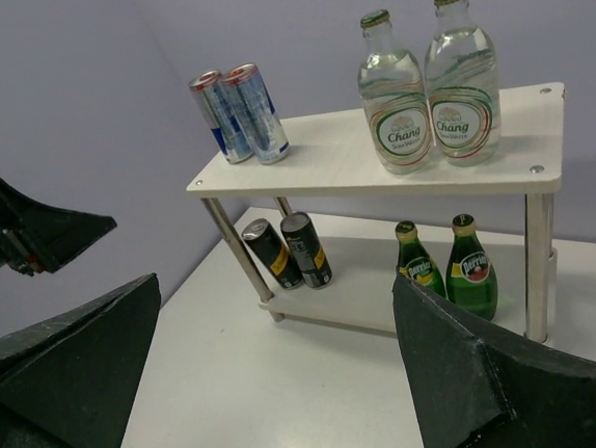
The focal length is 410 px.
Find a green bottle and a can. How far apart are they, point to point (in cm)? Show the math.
Green bottle: pixel (470, 272), depth ≈ 53.4 cm
Can: pixel (253, 108), depth ≈ 54.8 cm
Difference in the image plane ≈ 36.1 cm
Depth difference = 54.8 - 53.4 = 1.4 cm
Distance = √(difference in the image plane² + depth difference²) = √(36.1² + 1.4²) = 36.1 cm
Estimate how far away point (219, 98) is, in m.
0.565
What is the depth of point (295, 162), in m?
0.575
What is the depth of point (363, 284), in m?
0.740
